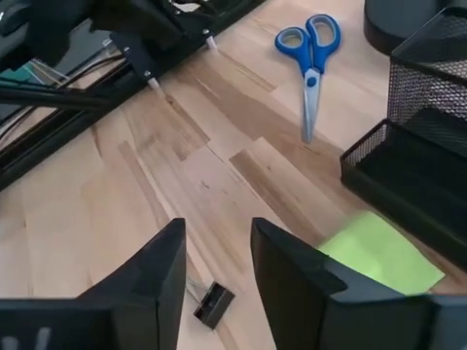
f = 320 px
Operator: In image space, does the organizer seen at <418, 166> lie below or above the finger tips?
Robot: The organizer seen at <418, 166> appears above the finger tips in the picture.
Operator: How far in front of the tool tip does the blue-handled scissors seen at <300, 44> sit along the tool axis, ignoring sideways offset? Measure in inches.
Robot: Around 13.3 inches forward.
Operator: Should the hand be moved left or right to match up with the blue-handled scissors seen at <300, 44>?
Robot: right
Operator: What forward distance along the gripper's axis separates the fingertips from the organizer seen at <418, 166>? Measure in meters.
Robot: 0.136 meters ahead.
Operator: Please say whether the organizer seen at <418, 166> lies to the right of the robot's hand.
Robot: Yes
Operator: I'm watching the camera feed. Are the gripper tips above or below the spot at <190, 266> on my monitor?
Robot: The gripper tips appear above the spot at <190, 266> in the image.
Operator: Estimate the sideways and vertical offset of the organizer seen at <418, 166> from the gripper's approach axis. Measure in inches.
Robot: Move 6.5 inches right and 0.9 inches down.
